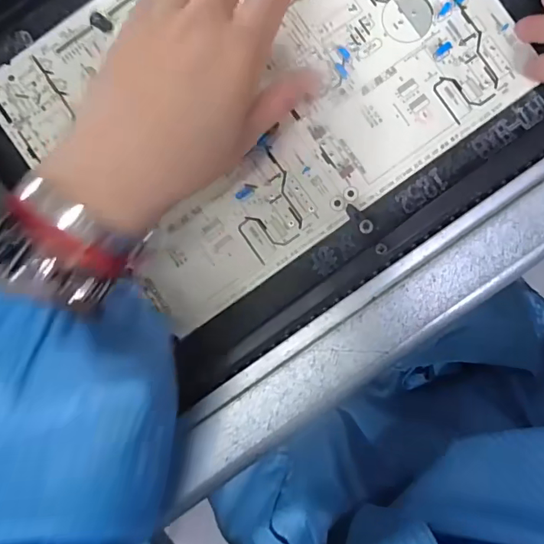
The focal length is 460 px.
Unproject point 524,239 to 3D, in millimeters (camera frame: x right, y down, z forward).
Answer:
(143, -18, 241)

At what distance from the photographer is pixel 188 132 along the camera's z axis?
0.611 ft

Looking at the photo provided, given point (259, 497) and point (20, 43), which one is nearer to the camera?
point (20, 43)

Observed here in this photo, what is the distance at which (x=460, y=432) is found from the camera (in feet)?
1.188

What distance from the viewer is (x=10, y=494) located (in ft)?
0.597

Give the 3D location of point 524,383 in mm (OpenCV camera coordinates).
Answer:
(210, 91, 370)

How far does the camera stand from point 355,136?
0.860 feet

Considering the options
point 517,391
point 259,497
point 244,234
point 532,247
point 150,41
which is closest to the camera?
point 150,41

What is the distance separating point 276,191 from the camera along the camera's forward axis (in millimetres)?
275

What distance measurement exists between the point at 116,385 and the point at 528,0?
285mm

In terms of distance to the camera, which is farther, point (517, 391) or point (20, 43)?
point (517, 391)

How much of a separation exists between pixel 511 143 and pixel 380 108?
81 mm

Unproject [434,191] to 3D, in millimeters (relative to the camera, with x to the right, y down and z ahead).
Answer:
(97, -48, 258)

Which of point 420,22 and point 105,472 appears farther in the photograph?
point 420,22

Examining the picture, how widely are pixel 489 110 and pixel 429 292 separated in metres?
0.114

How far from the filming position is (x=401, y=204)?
0.262 m

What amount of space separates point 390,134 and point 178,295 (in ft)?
0.525

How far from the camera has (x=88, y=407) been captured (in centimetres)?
18.7

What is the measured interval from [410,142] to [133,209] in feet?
0.523

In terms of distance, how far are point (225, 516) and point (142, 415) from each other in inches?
15.58

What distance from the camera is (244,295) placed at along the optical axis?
0.940 feet

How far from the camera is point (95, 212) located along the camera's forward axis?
18.3 cm

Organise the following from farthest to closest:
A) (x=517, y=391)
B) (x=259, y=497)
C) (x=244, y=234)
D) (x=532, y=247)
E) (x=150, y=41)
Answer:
(x=259, y=497), (x=517, y=391), (x=244, y=234), (x=532, y=247), (x=150, y=41)
